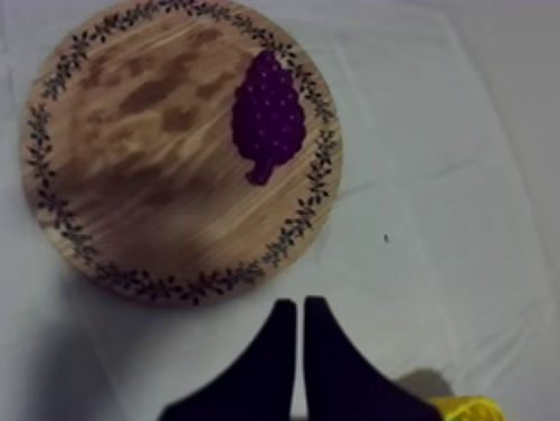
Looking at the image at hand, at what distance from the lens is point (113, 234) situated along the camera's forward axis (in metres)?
0.346

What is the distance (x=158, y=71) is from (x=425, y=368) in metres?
0.412

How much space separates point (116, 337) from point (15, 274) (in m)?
0.103

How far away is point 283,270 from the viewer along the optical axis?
38.4cm

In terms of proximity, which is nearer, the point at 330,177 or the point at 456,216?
the point at 330,177

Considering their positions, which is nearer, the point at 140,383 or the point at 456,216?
the point at 140,383

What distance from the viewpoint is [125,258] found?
1.134ft

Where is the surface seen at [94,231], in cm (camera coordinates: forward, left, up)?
(34.1, 15.6, -1.7)

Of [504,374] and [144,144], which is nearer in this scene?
[144,144]

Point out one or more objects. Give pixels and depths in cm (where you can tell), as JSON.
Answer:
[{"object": "grapes", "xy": [268, 113], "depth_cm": 36.5}, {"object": "basket", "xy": [467, 408]}]

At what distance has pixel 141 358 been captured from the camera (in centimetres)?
34.1

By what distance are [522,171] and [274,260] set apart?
37.4 cm

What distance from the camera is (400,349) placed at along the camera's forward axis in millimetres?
427

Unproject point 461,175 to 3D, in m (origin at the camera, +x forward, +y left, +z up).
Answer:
(0.487, -0.216, 0.043)

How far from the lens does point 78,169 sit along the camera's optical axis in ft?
1.133

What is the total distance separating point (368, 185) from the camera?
0.441 meters

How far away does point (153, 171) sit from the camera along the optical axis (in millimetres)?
370

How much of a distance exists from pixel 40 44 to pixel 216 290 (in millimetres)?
285
